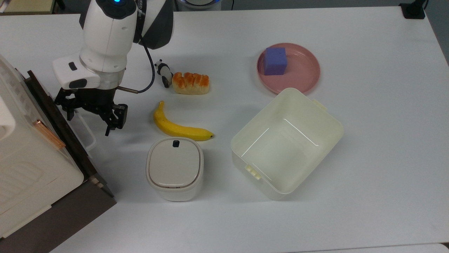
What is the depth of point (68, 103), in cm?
71.5
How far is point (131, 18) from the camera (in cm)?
53.6
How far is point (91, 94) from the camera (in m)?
0.641
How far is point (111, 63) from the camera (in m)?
0.585
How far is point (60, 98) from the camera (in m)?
0.695
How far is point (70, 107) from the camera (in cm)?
71.1
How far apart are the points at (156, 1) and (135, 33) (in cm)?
7.7
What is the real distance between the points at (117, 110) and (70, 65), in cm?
15.0
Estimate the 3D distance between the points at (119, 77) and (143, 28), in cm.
10.9
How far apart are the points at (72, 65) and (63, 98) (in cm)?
13.6
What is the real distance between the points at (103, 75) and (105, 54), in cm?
5.0
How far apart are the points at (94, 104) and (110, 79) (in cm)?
8.3
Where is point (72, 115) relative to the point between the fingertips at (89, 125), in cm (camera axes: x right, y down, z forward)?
-3.5, -2.3, -1.6
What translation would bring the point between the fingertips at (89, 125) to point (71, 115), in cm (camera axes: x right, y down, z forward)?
-3.6, -2.3, -1.6
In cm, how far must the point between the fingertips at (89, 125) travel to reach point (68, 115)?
5.3
